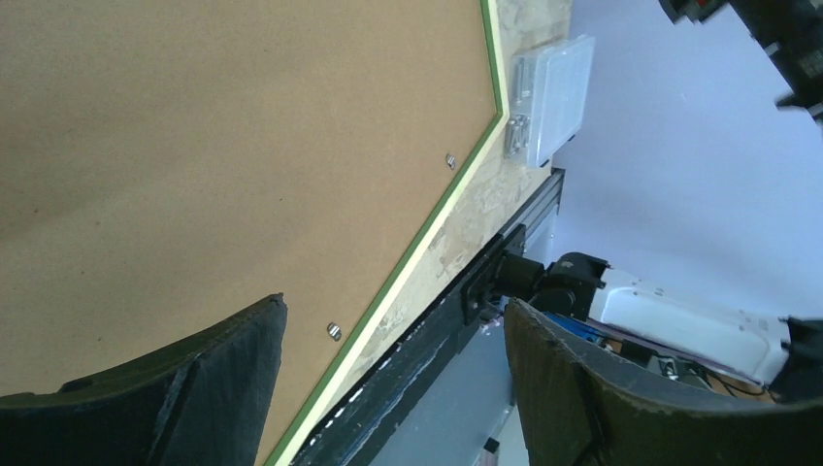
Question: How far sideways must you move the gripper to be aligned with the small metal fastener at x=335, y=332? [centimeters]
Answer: 5.6 centimetres to the left.

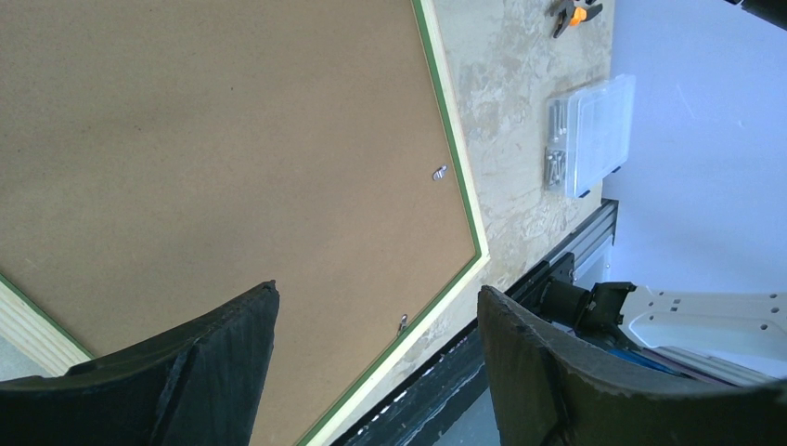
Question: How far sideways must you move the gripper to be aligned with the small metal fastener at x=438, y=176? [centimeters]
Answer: 4.5 centimetres to the right.

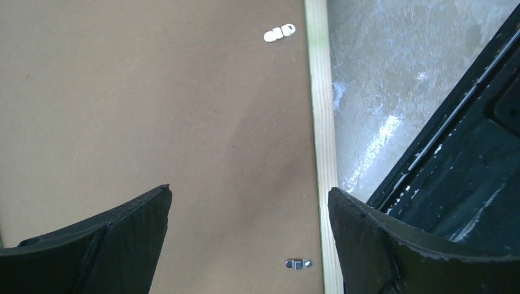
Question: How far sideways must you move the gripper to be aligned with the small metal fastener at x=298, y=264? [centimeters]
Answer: 4.1 centimetres to the right.

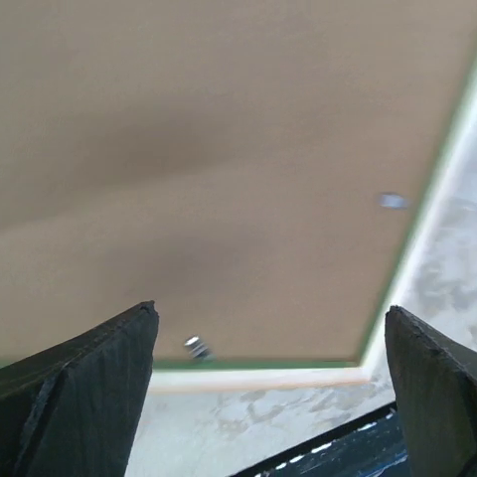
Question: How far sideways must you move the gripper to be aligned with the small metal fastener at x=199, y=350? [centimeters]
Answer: 4.6 centimetres to the left.

